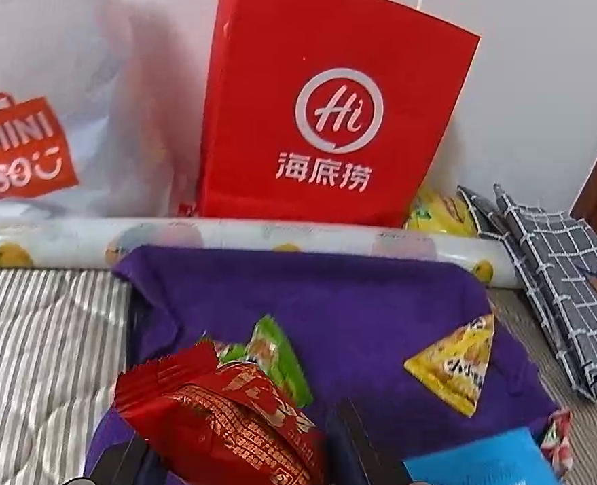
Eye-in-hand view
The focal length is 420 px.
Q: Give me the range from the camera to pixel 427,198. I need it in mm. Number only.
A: 533
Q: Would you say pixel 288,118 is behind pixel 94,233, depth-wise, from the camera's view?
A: Yes
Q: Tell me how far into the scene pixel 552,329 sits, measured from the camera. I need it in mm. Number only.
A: 410
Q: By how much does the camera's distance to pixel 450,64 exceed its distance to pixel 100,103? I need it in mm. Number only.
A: 75
